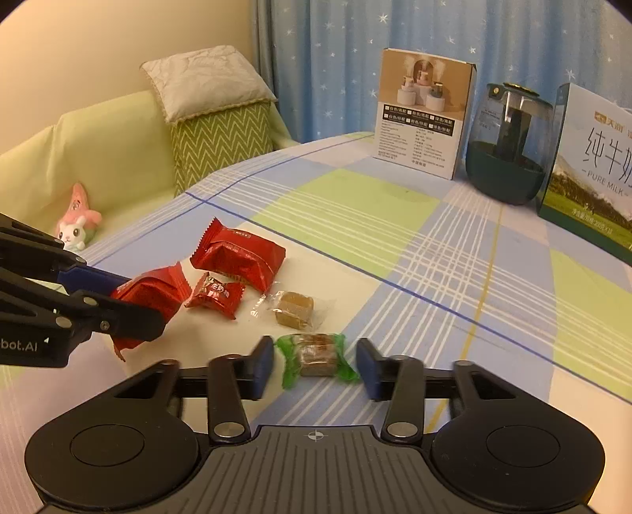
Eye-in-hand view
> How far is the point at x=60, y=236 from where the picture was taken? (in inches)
31.8 inches
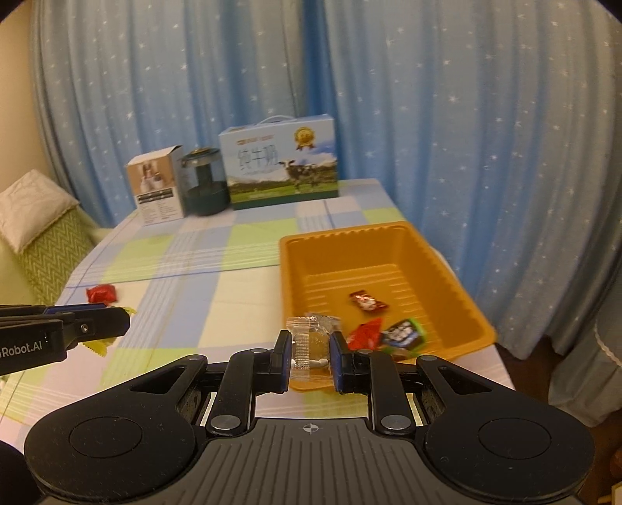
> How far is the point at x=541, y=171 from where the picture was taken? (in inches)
27.7 inches
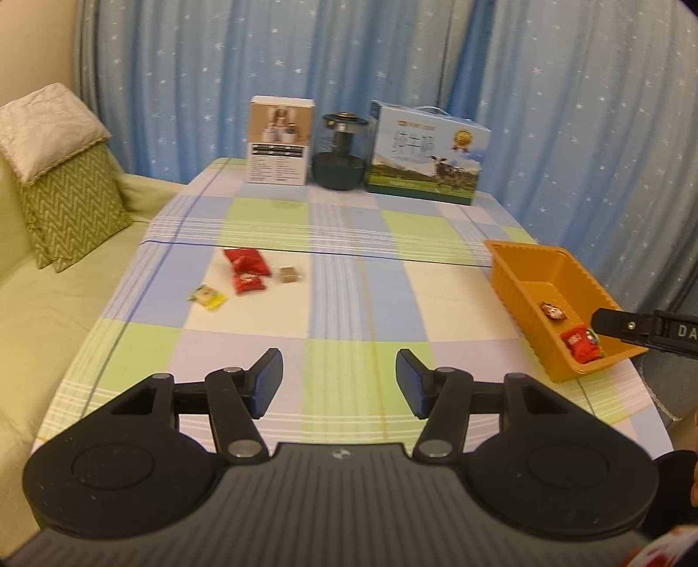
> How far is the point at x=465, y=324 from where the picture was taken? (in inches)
16.6 inches
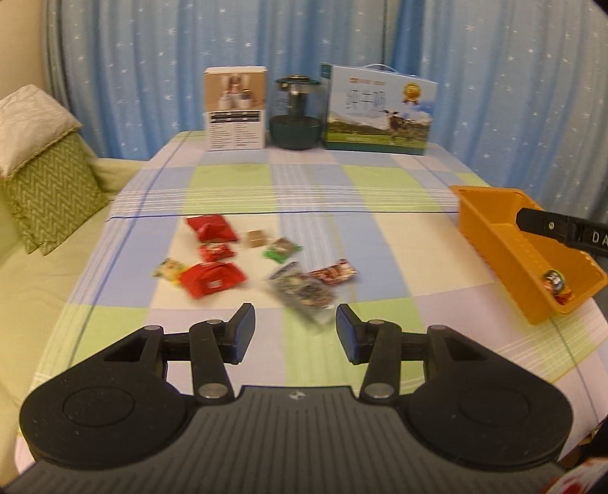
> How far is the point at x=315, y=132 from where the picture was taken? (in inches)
24.1 inches
